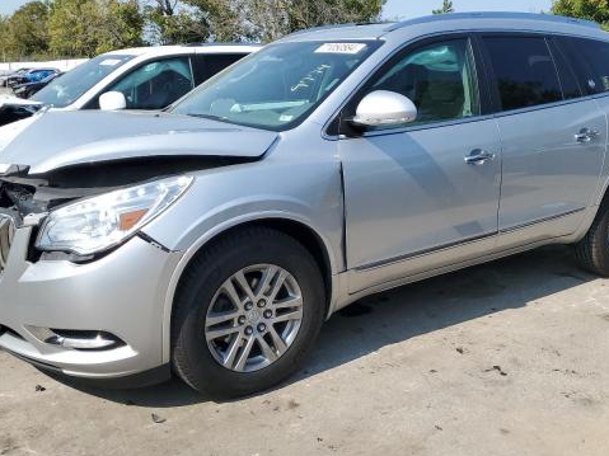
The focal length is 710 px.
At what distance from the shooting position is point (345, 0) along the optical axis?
26450mm

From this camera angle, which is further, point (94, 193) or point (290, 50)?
point (290, 50)

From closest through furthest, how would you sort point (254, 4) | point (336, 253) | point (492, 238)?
point (336, 253) < point (492, 238) < point (254, 4)

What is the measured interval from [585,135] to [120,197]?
314cm

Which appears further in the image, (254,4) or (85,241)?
(254,4)

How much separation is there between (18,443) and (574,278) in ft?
13.0

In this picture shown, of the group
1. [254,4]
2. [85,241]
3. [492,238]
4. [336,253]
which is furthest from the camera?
[254,4]

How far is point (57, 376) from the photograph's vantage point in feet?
11.0

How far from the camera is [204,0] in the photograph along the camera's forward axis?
38.0 meters

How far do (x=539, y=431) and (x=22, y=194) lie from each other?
2661 mm

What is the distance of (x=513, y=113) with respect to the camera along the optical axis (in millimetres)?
4361

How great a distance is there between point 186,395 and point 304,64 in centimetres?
198

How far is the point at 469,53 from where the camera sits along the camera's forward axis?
14.1ft

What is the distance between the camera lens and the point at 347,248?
368cm

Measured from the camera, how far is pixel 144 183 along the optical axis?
10.3 feet

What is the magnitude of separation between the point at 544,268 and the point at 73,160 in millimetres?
3855

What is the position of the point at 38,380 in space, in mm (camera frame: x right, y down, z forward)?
(-1407, 808, 3820)

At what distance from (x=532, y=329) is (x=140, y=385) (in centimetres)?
240

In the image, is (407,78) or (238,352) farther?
(407,78)

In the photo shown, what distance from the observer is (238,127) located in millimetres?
3654

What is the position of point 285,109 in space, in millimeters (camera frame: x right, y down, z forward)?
(-102, -636, 3843)

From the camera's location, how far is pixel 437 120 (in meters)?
4.07

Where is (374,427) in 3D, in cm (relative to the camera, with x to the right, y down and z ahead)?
(32, 90, 323)
